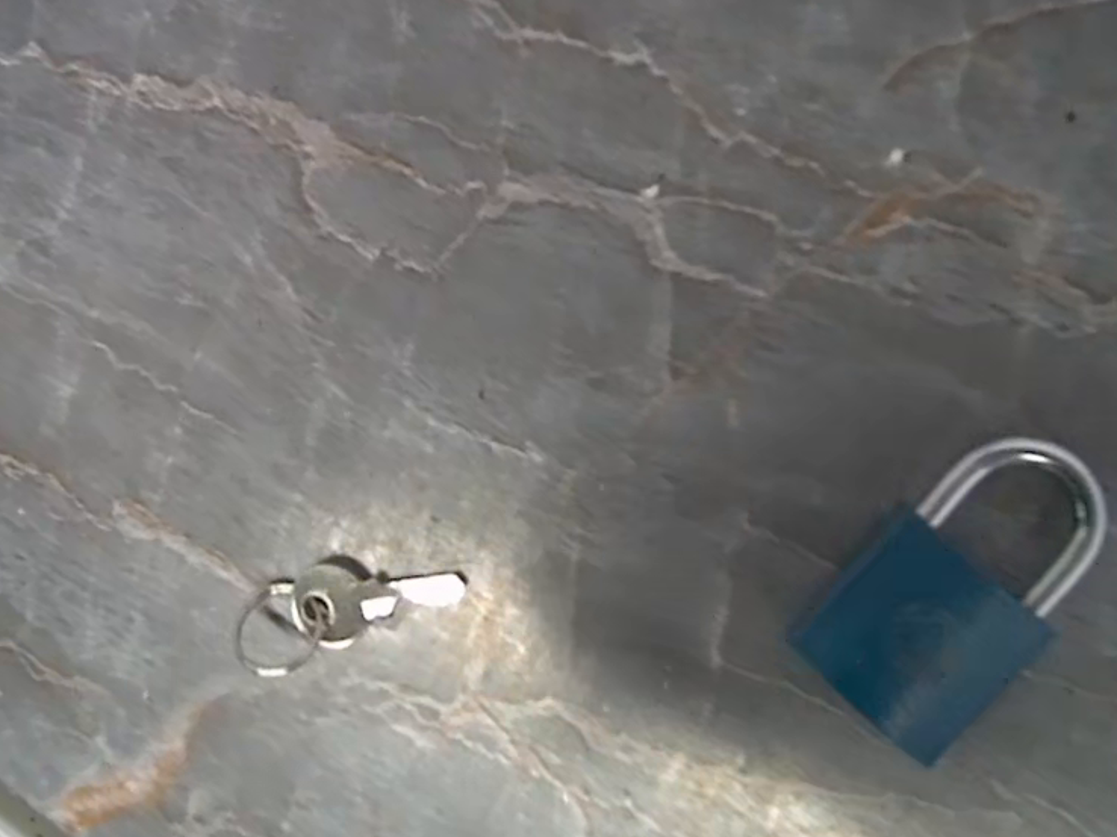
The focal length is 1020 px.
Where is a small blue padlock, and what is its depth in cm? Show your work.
Pixel: (916, 634)
Opposite edges: (854, 706), (1080, 460)
Size in the image = √((1080 - 854)² + (706 - 460)²) = 334 px
Actual size ≈ 4.4 cm
Depth = focal length × actual size / size in the image = 1020 × 4.4 / 334 = 13.4 cm
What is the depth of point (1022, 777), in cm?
14.3
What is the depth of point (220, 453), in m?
0.18
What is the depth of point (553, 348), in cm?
15.9
